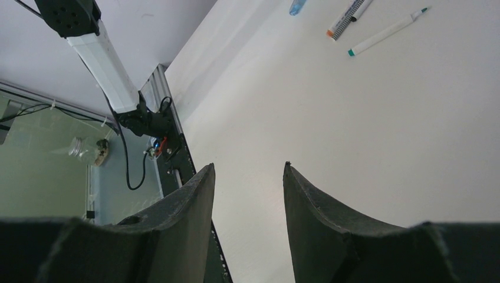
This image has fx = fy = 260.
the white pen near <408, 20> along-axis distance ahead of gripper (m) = 0.276
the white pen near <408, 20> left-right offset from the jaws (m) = 0.224 right
